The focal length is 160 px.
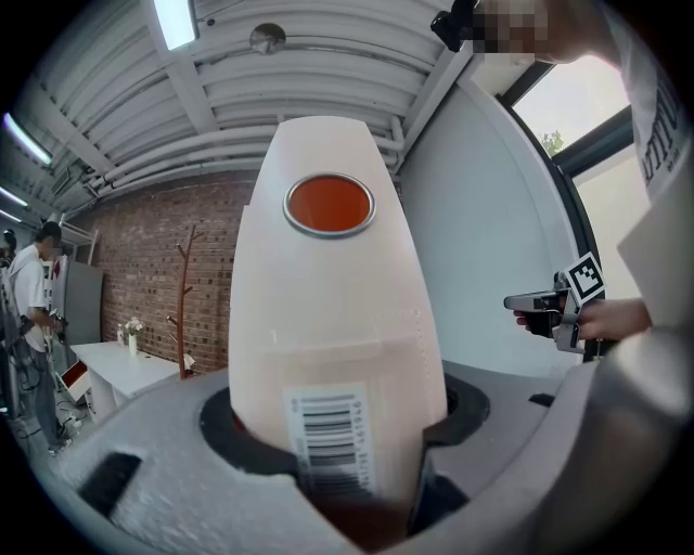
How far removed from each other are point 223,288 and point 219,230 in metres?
0.513

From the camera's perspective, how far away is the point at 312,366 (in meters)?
0.062

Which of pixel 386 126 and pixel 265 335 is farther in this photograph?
pixel 386 126

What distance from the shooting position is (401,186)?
153.9 centimetres

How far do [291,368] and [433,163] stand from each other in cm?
157.4

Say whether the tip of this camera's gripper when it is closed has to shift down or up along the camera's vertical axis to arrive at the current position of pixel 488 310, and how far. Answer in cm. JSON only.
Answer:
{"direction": "down", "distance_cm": 12.0}

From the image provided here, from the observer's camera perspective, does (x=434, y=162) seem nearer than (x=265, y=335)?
No

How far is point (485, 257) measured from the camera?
714mm

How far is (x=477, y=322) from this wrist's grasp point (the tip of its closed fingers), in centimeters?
94.8

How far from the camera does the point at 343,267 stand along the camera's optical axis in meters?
0.081

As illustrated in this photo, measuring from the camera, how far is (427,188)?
3.818 ft

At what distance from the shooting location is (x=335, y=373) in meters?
0.061

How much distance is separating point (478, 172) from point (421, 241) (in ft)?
2.152

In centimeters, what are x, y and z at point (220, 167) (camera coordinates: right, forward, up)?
(-126.0, 120.8, 109.3)

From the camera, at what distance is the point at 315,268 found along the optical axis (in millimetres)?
80

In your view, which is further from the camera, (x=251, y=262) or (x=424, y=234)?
(x=424, y=234)

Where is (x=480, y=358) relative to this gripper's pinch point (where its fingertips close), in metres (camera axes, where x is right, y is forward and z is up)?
(0.696, 0.555, -0.377)

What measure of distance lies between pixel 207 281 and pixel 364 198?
1514mm

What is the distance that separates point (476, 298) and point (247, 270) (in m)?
1.022

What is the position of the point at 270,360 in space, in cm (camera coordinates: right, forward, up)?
(-3.2, 6.1, -3.6)

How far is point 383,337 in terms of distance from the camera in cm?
6.9

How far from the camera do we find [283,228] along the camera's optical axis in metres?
0.088

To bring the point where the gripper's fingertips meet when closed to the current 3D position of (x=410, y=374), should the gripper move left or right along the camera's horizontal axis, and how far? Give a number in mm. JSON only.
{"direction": "right", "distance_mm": 20}

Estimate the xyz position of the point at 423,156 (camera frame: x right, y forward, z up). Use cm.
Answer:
(67.8, 118.3, 106.8)

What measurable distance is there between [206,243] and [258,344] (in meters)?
1.606
